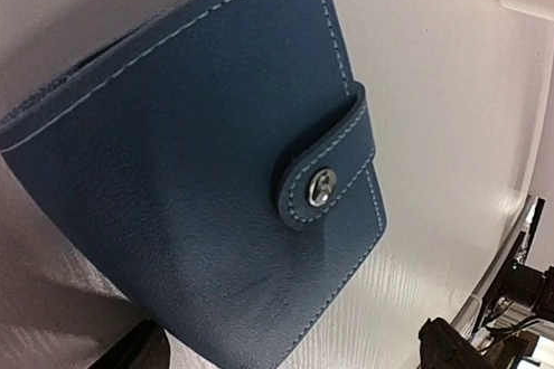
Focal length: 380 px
Counting only the direction the gripper points, the round metal snap is ahead of the jaw tips by 0.7 in.
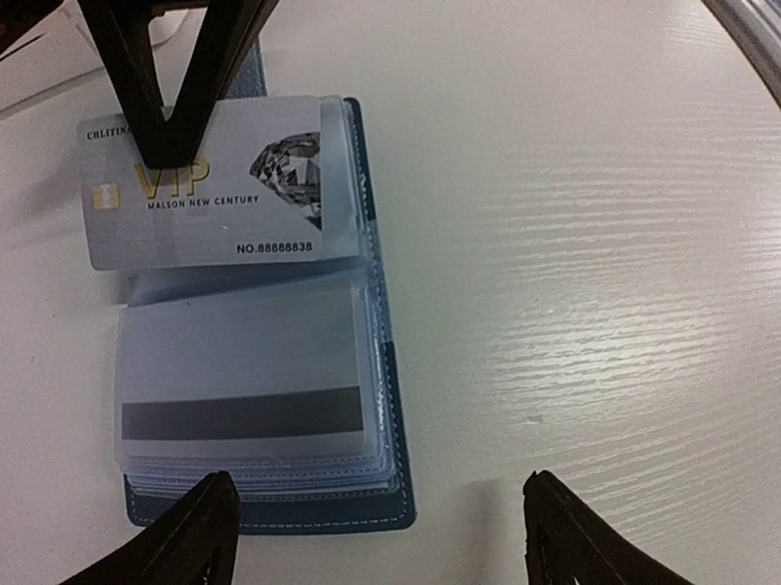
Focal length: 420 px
Counting only the direction the gripper points, the card at pixel (245, 206) is ahead of the jaw tips by 2.3 in.
